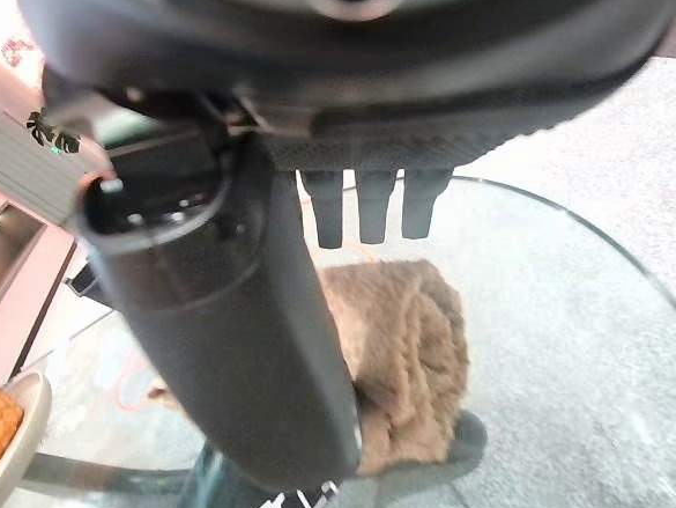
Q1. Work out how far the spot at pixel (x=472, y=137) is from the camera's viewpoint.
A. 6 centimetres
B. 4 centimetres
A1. A

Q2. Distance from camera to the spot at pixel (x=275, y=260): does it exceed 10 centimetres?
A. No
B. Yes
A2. A

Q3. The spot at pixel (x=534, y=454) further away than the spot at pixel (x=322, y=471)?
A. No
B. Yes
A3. B

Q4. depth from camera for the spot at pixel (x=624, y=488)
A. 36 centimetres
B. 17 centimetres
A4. A

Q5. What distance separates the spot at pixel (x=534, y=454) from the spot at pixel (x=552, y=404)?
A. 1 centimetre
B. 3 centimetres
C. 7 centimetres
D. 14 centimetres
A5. C

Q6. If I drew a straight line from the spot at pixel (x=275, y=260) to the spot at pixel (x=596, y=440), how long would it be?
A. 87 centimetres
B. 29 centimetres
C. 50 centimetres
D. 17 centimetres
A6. C

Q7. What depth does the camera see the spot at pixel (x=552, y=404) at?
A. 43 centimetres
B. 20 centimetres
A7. A

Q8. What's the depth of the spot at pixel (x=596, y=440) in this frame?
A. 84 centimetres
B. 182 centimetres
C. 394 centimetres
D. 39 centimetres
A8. D

